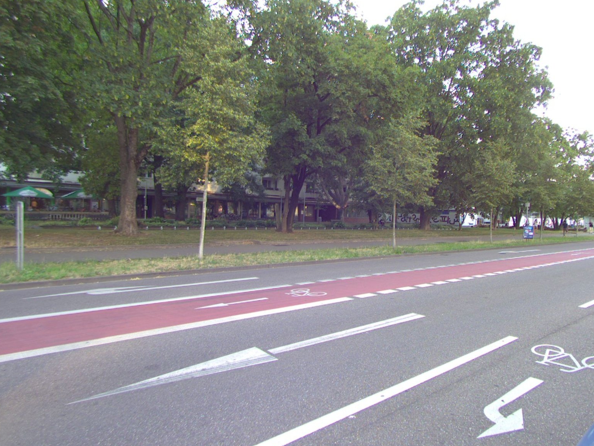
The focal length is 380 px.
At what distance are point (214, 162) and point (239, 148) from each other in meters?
0.93

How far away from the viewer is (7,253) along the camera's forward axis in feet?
41.8

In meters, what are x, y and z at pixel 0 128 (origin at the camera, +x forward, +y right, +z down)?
(11.38, -8.60, -2.64)

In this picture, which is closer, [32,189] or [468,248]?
[468,248]

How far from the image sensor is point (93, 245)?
1448 centimetres

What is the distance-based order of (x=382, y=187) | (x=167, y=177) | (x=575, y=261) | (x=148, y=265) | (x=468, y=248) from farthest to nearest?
(x=468, y=248), (x=382, y=187), (x=575, y=261), (x=167, y=177), (x=148, y=265)

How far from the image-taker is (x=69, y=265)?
10686 mm

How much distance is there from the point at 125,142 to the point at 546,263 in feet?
61.1

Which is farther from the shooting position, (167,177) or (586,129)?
(586,129)

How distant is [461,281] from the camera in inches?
371

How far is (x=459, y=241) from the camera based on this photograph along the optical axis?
24372 millimetres

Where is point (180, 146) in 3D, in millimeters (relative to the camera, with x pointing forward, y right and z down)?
(11905, -3572, -2286)

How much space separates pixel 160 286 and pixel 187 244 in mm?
8209

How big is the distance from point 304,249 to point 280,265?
437 centimetres

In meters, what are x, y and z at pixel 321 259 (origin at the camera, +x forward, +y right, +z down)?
(13.80, 0.92, 1.27)

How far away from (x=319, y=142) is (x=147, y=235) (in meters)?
8.99

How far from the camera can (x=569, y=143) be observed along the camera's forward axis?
5060 centimetres

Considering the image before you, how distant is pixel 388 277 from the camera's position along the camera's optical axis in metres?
10.1

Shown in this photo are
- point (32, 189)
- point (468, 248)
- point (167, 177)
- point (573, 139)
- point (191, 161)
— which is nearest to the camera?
point (191, 161)

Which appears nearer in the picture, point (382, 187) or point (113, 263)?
point (113, 263)

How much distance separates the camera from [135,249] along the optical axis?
14832 millimetres

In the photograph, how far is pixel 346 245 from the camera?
19.0m

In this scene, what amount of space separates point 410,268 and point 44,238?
1369 cm
